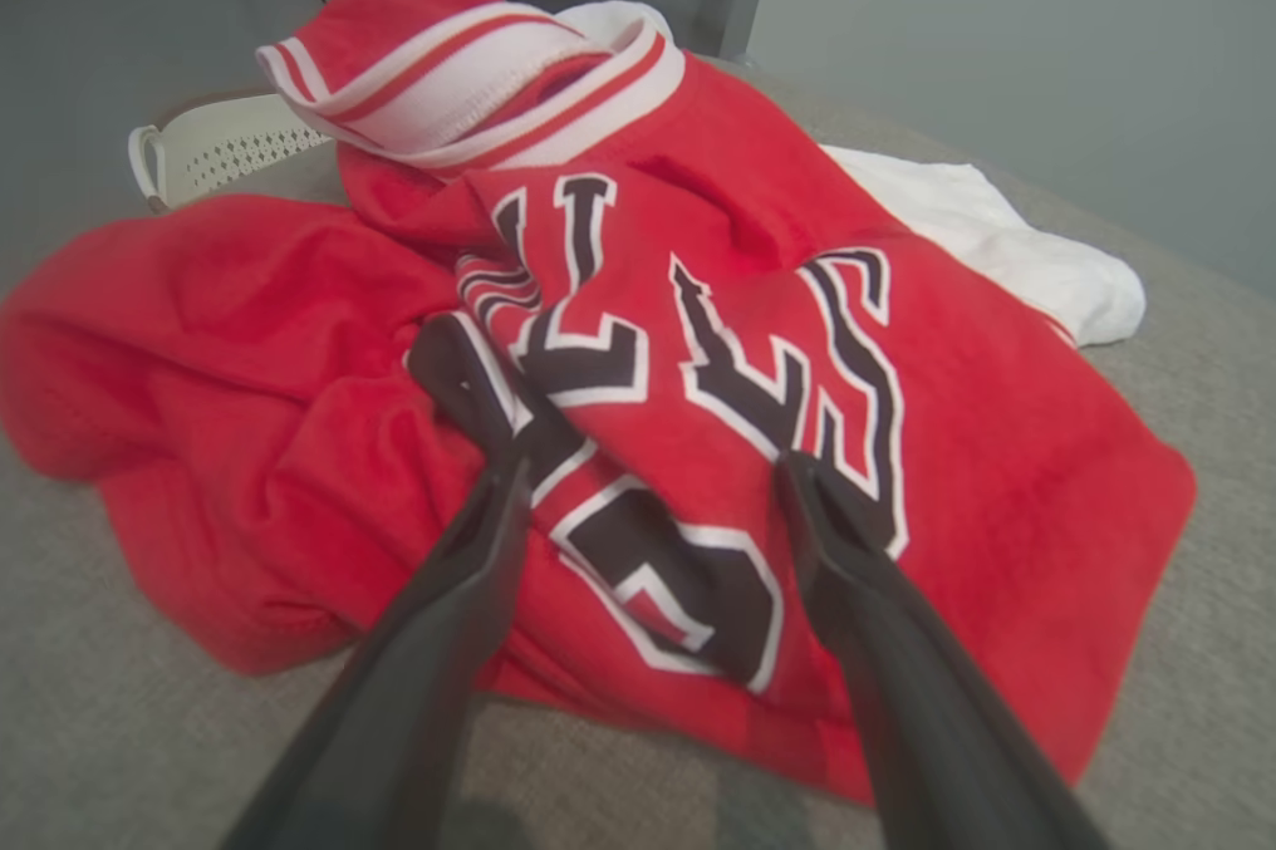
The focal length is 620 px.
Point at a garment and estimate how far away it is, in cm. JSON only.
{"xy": [967, 475], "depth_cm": 11.6}
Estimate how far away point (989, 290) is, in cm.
14.0
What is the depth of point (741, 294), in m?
0.120
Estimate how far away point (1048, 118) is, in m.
0.499
